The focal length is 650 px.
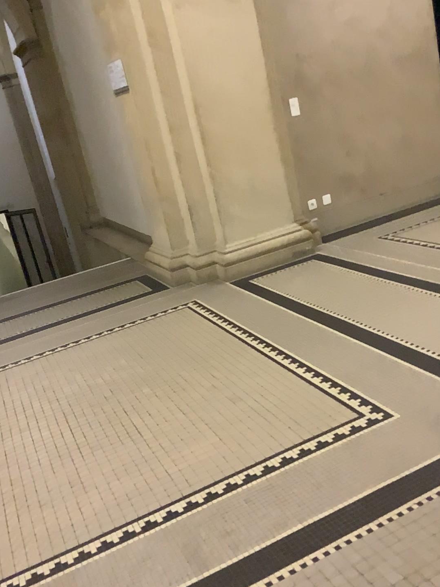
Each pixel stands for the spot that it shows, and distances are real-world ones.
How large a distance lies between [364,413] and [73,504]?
1227 millimetres

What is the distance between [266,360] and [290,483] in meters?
1.15

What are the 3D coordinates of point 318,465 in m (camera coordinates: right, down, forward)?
(0.37, 0.64, 2.44)

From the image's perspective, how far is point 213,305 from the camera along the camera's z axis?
455 centimetres

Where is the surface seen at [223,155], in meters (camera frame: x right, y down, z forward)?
(0.03, -1.06, 4.96)

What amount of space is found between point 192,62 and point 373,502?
369 centimetres

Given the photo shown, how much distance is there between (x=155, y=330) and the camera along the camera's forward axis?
14.3ft

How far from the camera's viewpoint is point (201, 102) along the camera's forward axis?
16.0 ft

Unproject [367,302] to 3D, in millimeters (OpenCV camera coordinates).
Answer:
(896, 54, 3921)

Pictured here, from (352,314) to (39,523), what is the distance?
2.08 meters

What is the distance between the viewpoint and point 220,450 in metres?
2.72

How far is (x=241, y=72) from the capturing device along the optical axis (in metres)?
4.81

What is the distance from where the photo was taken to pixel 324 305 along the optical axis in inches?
159

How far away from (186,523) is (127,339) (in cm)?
212

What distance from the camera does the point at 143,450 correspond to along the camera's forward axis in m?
2.86

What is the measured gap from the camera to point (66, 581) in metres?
2.16

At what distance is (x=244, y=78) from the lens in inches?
189
